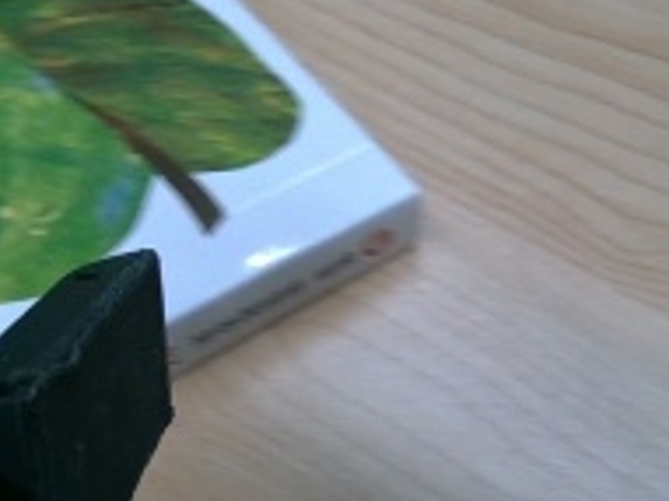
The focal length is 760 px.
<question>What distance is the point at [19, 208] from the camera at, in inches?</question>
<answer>5.9 in.</answer>
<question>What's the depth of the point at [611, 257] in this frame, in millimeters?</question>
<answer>154 mm.</answer>
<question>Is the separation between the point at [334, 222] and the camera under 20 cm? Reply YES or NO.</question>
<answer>YES.</answer>
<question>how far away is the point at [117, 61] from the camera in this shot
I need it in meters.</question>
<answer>0.176 m.</answer>
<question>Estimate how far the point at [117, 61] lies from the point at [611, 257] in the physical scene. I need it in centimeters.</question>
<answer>11.7 cm.</answer>
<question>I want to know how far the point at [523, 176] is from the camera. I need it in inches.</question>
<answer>6.6 in.</answer>
